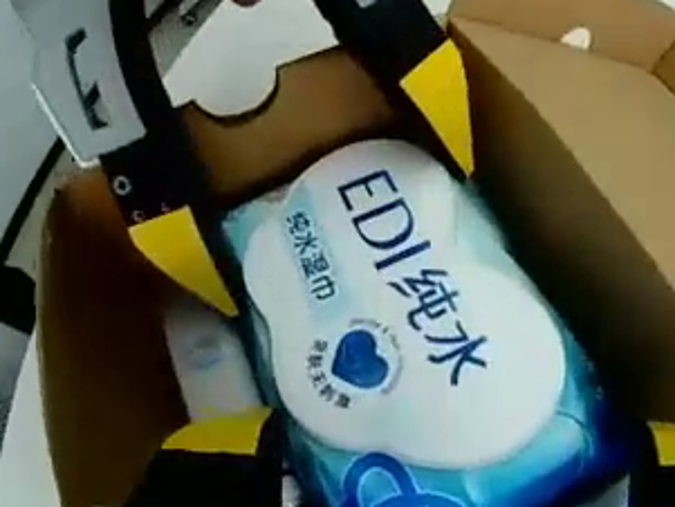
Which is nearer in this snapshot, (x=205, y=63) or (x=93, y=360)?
(x=93, y=360)

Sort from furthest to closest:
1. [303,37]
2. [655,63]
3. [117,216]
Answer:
[303,37], [655,63], [117,216]

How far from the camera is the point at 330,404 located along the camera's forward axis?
0.390 feet

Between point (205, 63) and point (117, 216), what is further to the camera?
point (205, 63)

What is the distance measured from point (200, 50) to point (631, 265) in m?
0.306

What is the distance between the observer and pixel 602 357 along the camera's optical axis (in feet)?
0.384

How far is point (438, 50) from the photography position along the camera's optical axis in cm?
12.6

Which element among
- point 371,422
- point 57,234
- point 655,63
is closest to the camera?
point 371,422

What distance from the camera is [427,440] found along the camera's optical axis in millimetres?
108

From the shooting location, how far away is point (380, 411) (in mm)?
114

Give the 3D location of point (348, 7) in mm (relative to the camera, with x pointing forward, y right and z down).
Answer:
(114, 0, -64)

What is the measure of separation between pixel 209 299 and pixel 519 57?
127 millimetres

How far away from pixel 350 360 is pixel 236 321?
6.2cm

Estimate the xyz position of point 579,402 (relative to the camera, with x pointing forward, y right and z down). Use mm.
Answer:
(109, 61, 41)

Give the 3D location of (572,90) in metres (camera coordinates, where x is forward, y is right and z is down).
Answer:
(0.136, 0.077, -0.054)

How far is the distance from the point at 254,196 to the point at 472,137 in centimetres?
8.3

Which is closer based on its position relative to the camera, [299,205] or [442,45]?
[442,45]

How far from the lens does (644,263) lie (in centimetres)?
9.4

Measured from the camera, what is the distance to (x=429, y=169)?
148 millimetres

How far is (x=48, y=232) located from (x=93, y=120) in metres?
0.046

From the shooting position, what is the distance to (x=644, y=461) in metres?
0.076

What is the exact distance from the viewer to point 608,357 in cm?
11.4

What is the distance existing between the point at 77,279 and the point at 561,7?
20.7cm
